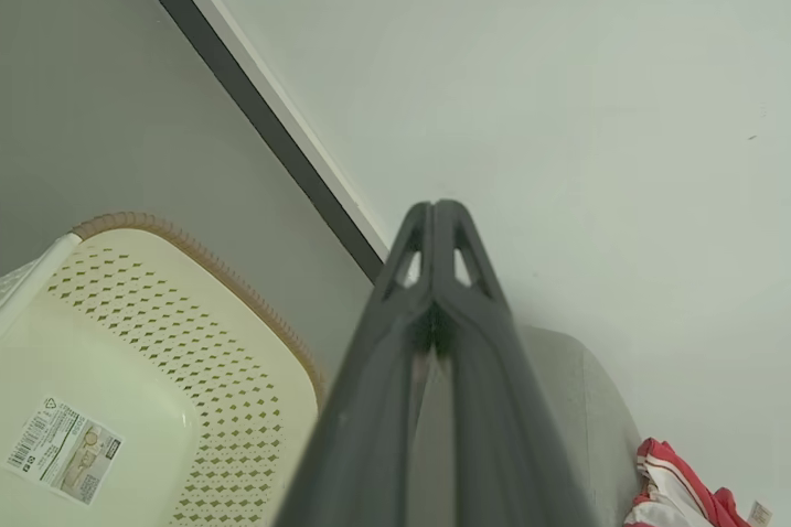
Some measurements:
<question>Looking at this photo, what's the depth of the white label @ [65, 451]? Report lengths in centimetres.</question>
<answer>41.7 cm.</answer>
